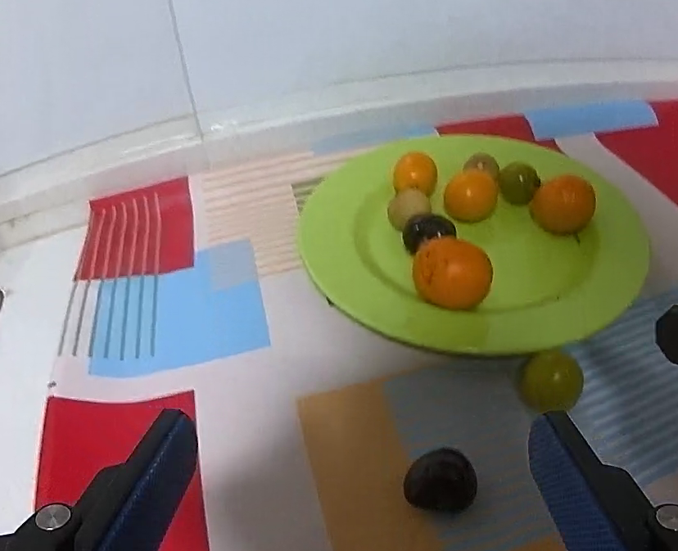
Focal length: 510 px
Q: ok so the point at [390, 218] and the point at [427, 458], which one is further away from the camera in this shot
A: point at [390, 218]
Q: What depth would a depth sensor at the camera report for the point at [449, 413] in cm? Leave out the unit.
A: 21.7
Q: Depth reading at the point at [179, 309] in cm? Leave out the unit.
A: 28.9
Q: depth of the point at [625, 215]
Use cm. Leave out the unit.
A: 28.4
